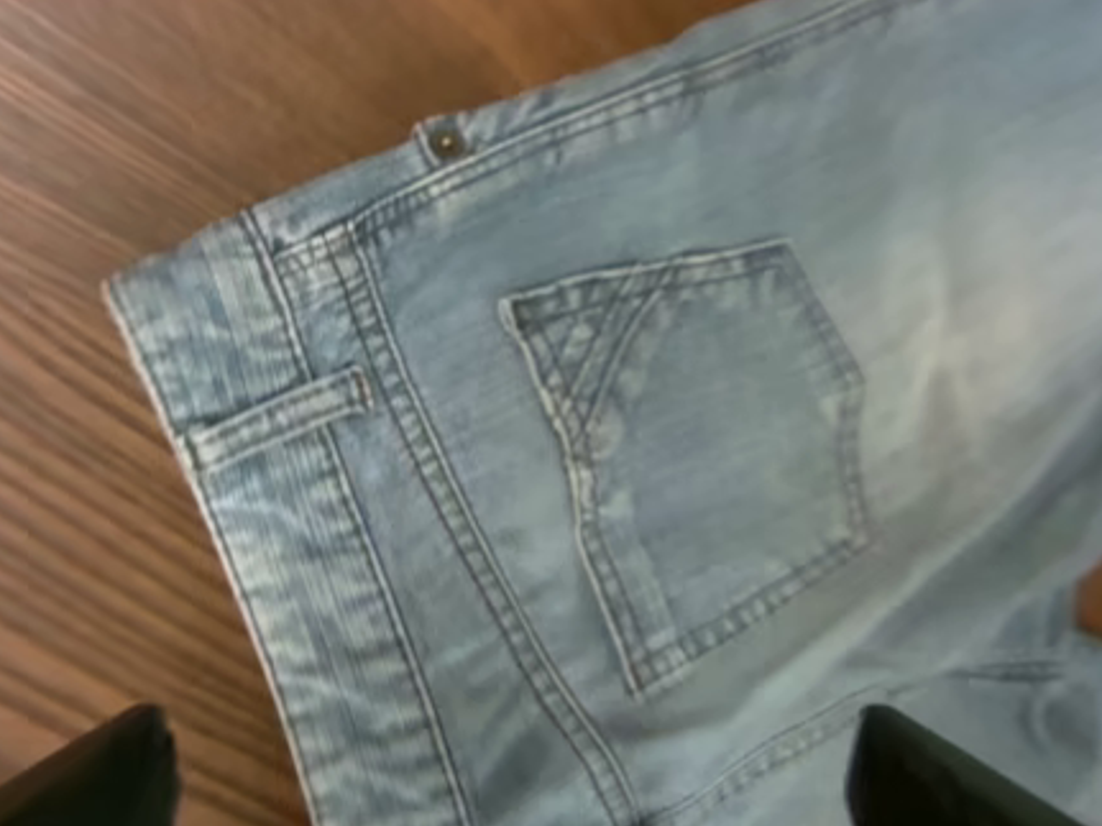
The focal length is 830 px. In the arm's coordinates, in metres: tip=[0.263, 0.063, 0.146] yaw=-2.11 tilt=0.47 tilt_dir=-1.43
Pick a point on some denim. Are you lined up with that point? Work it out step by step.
Denim: pixel (686, 392)
Where the gripper would land: (316, 483)
Error right in the picture ~ 0.124 m
Error up in the picture ~ 0.023 m
Picture right, in the arm's axes = (cos(yaw), sin(yaw)) = (cos(-2.11), sin(-2.11)) = (-0.513, -0.858)
Picture up, in the arm's axes = (-sin(yaw), cos(yaw)) = (0.858, -0.513)
Move = error right * picture right + error up * picture up = 0.124 * (-0.513, -0.858) + 0.023 * (0.858, -0.513) = (-0.044, -0.118) m
New position = tip + move = (0.263, 0.063) + (-0.044, -0.118) = (0.219, -0.055) m
Length of the move = sqrt((-0.044)**2 + (-0.118)**2) = 0.126 m
Lined up (within 0.02 m)? 0.126 >= 0.02, so no
